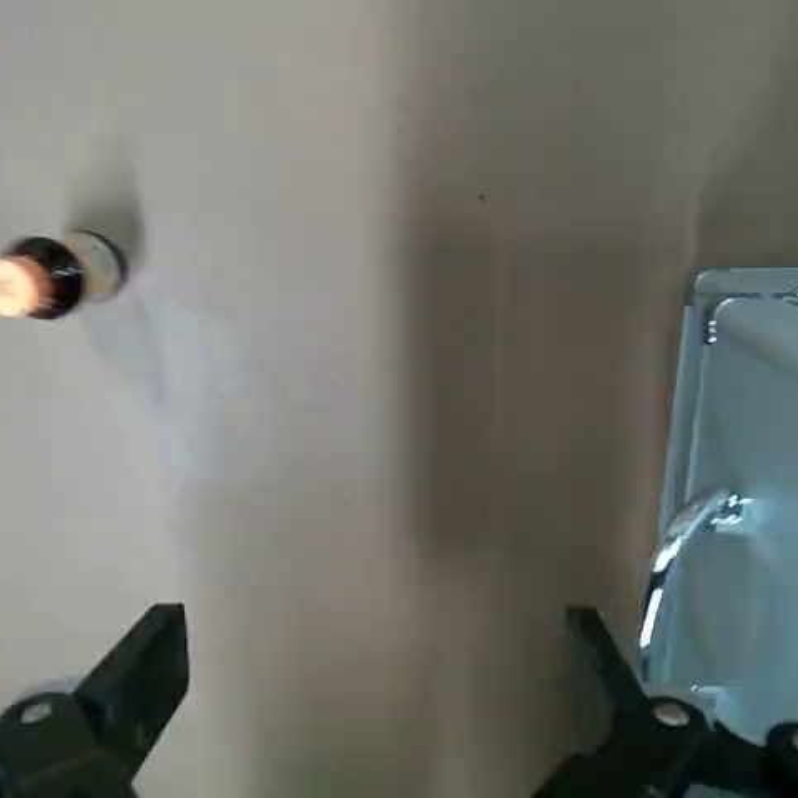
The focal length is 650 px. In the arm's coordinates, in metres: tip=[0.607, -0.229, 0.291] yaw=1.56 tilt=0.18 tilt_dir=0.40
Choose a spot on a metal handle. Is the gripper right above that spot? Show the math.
Metal handle: pixel (715, 507)
Going straight down, the gripper lands at: (377, 360)
Offset right in the picture ≈ 0.136 m
Offset up in the picture ≈ -0.022 m
Picture right, in the arm's axes = (cos(yaw), sin(yaw)) = (cos(1.56), sin(1.56)) = (0.011, 1.000)
Picture up, in the arm's axes = (-sin(yaw), cos(yaw)) = (-1.000, 0.011)
Move = offset right × picture right + offset up × picture up = 0.136 × (0.011, 1.000) + (-0.022) × (-1.000, 0.011) = (0.023, 0.136) m
New position = tip + move = (0.607, -0.229) + (0.023, 0.136) = (0.630, -0.093) m
Distance to move = √(0.023² + 0.136²) = 0.138 m
Lined up (within 0.02 m)? 0.138 ≥ 0.02, so no
